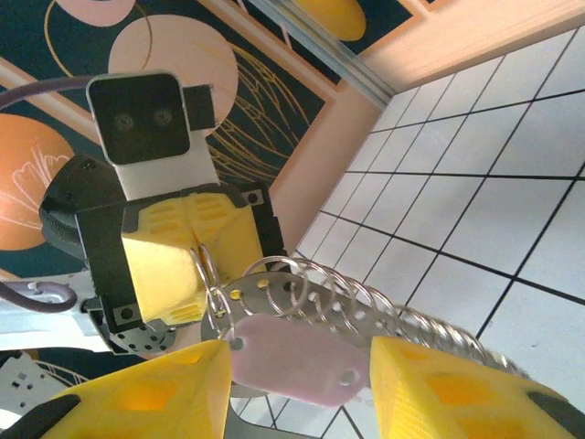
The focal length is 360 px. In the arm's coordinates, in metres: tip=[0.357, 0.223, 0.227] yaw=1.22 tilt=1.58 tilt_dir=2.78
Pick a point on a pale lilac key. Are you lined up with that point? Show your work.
Pale lilac key: at (283, 366)
Going straight down, the gripper lands: below the image
Gap right in the image ≈ -0.015 m
Gap up in the image ≈ 0.011 m
Image right, in the arm's axes = (cos(yaw), sin(yaw)) = (cos(1.22), sin(1.22)) = (0.344, 0.939)
Image up, in the arm's axes = (-sin(yaw), cos(yaw)) = (-0.939, 0.344)
Move = gap right × image right + gap up × image up = -0.015 × (0.344, 0.939) + 0.011 × (-0.939, 0.344) = (-0.015, -0.010) m
Goal = tip + move = (0.357, 0.223) + (-0.015, -0.010) = (0.342, 0.213) m
Length of the move = √((-0.015)² + (-0.010)²) = 0.018 m
Lined up (within 0.02 m)? 0.018 < 0.02, so yes
